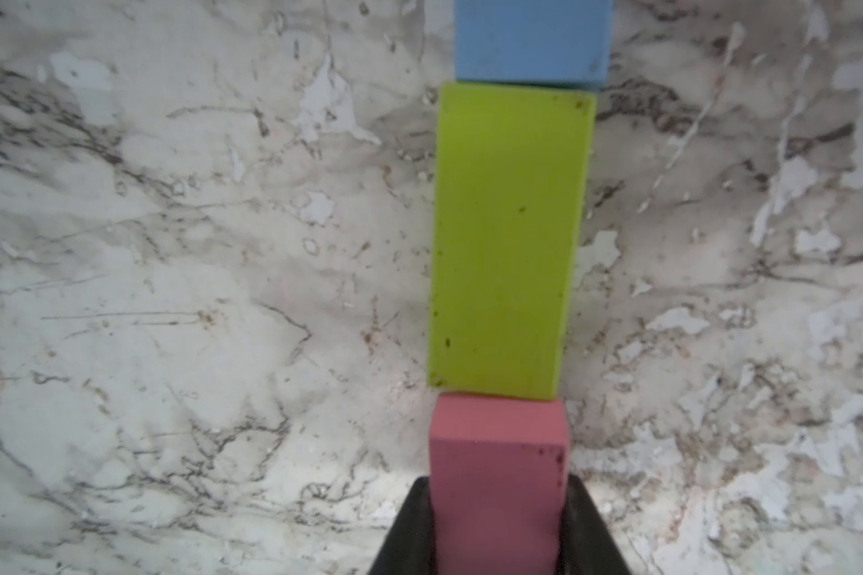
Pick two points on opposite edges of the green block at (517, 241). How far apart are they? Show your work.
Physical size: about 2.9 cm
Edges: (434, 234), (576, 246)
Size in pixels = sqrt((576 - 434)^2 + (246 - 234)^2) = 143 px
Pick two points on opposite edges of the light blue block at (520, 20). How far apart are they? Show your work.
Physical size: about 2.8 cm
Edges: (455, 20), (611, 20)
Size in pixels = 611 - 455 = 156 px
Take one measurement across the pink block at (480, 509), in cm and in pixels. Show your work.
Physical size: about 2.7 cm
Edges: (434, 509), (561, 509)
Size in pixels = 561 - 434 = 127 px
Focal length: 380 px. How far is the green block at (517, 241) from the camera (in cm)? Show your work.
Depth = focal length * physical size / size in pixels = 380 * 2.9 / 143 = 7.7 cm
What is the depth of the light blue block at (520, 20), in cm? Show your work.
Depth = focal length * physical size / size in pixels = 380 * 2.8 / 156 = 6.8 cm
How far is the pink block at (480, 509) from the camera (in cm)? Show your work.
Depth = focal length * physical size / size in pixels = 380 * 2.7 / 127 = 8.1 cm
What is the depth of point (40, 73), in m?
0.090
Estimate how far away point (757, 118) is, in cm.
8.3
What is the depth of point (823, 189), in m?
0.085
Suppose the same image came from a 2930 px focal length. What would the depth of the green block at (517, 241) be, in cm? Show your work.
Depth = focal length * physical size / size in pixels = 2930 * 2.9 / 143 = 59.4 cm
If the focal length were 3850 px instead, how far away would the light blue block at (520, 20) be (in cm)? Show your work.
Depth = focal length * physical size / size in pixels = 3850 * 2.8 / 156 = 69.1 cm
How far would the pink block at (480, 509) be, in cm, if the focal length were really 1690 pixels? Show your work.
Depth = focal length * physical size / size in pixels = 1690 * 2.7 / 127 = 35.9 cm
